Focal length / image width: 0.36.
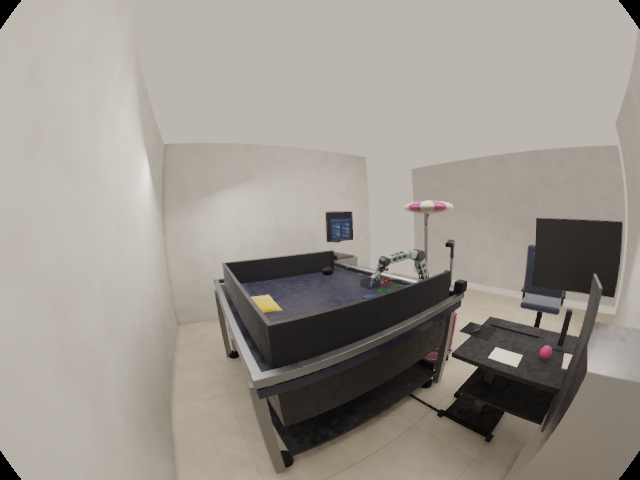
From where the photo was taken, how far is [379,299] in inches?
48.52

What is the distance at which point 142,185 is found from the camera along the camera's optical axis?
181.0 centimetres

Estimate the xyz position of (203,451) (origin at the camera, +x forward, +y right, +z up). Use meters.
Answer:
(1.035, -0.862, -1.566)

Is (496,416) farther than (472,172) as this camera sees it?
No

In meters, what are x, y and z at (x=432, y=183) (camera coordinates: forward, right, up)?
(5.536, 3.001, 1.507)

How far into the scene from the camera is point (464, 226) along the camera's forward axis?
4.841 meters

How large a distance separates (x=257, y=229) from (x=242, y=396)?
268.2 cm

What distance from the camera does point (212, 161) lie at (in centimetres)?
336.1

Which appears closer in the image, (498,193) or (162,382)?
(162,382)

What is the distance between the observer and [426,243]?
2.641 metres

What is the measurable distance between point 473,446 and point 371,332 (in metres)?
1.305

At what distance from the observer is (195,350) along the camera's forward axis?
98.85 inches

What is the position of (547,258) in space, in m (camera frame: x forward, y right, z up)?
(1.020, 1.545, -0.126)

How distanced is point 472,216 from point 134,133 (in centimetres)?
613.3

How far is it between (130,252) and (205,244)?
2038 millimetres

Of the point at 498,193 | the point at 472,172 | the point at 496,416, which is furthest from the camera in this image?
the point at 472,172

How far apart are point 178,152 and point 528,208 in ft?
21.808

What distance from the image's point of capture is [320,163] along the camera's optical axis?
4.368 metres

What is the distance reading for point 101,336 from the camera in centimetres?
69.3

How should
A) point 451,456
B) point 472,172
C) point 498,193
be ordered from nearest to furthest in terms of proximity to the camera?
1. point 451,456
2. point 498,193
3. point 472,172

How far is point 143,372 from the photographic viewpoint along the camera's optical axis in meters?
1.116

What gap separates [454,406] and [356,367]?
117.4 cm
